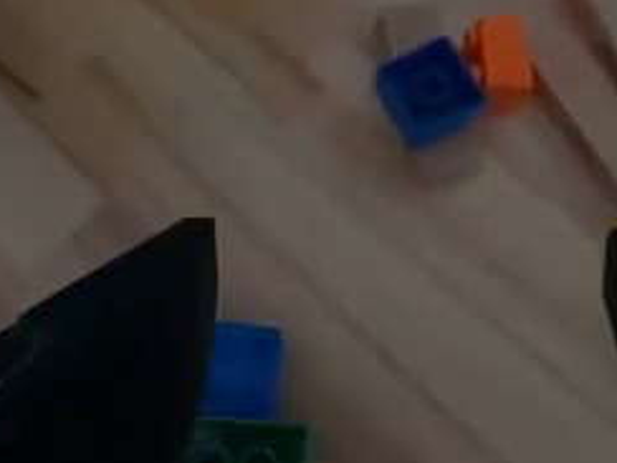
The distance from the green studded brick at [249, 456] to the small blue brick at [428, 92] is 6 inches.
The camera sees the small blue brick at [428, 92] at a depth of 13 inches.
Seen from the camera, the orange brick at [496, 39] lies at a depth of 13 inches.
